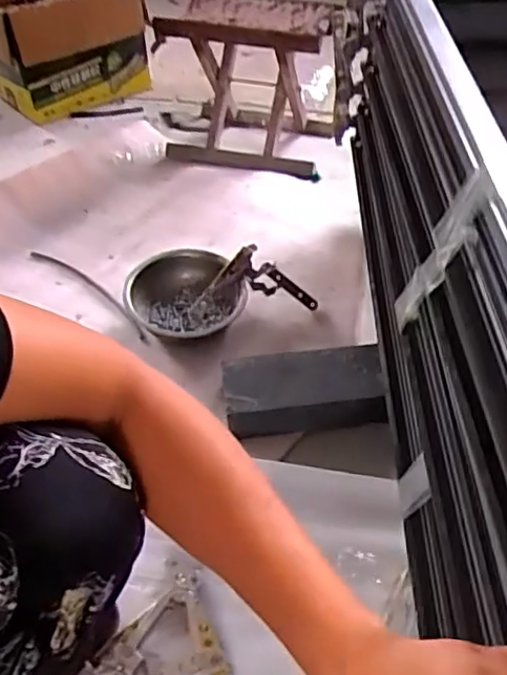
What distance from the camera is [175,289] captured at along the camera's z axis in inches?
42.70

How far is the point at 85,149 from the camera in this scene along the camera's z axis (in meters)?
1.493

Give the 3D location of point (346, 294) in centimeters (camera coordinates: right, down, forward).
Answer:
(15.6, -7.1, 108.7)

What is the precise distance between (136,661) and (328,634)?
1.271 ft

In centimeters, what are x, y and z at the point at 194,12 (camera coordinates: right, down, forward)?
(-11.7, -66.4, 141.6)

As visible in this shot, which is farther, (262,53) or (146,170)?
(262,53)

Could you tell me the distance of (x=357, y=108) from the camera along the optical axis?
1.148 m

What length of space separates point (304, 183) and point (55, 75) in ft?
2.011

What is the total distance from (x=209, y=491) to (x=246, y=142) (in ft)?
4.119

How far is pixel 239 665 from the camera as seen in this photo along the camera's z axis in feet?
2.200

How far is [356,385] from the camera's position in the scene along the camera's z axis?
87.5cm

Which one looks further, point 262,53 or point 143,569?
point 262,53

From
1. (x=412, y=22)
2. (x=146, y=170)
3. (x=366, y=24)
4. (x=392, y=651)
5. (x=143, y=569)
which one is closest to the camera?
(x=392, y=651)

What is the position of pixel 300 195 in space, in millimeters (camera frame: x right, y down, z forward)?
(99, -289, 1367)

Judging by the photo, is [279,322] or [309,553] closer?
[309,553]

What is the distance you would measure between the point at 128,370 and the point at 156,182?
101.2cm

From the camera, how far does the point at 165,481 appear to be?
0.381 m

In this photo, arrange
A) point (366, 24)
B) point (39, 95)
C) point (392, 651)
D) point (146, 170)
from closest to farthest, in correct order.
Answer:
point (392, 651) < point (366, 24) < point (146, 170) < point (39, 95)

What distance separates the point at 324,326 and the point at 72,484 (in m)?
0.743

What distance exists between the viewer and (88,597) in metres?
0.335

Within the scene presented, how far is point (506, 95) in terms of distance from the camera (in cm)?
105.1

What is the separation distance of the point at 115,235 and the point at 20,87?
543 mm

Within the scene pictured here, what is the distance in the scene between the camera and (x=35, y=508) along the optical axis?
12.13 inches
